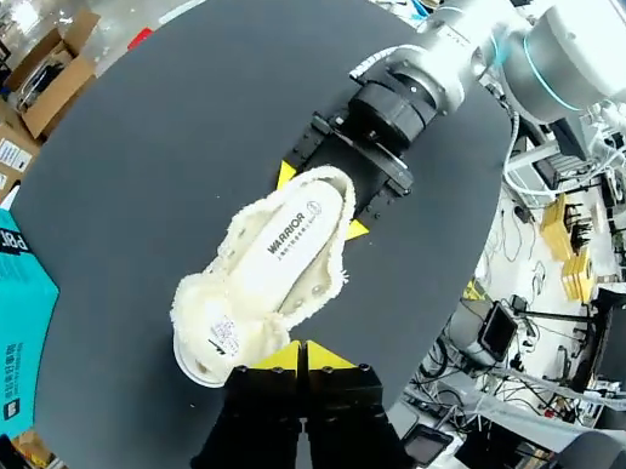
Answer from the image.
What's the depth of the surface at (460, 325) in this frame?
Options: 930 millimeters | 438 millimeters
930 millimeters
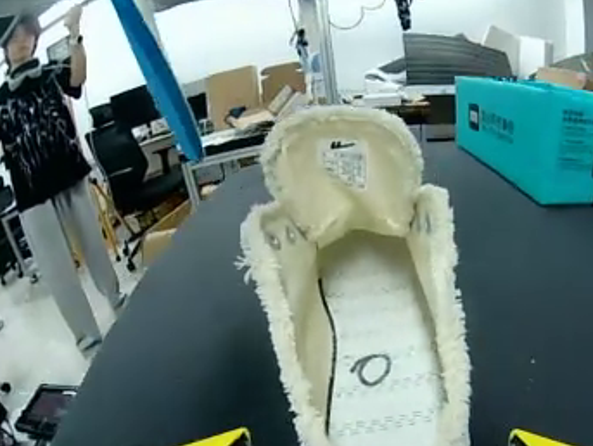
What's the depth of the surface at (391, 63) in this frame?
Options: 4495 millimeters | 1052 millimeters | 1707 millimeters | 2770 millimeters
2770 millimeters
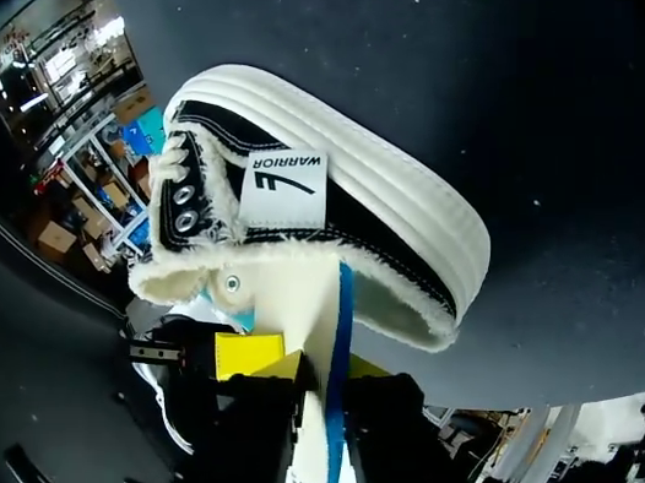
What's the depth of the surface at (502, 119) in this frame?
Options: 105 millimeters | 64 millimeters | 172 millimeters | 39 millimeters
64 millimeters
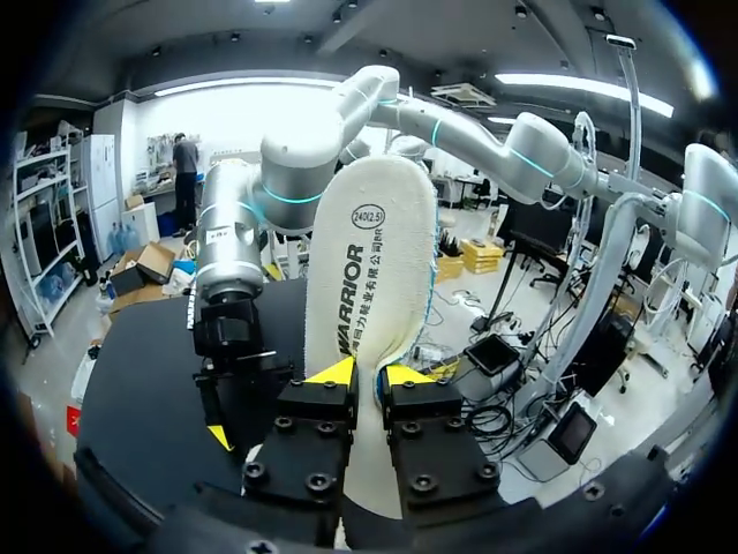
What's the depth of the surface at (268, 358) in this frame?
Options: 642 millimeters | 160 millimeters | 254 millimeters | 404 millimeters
254 millimeters
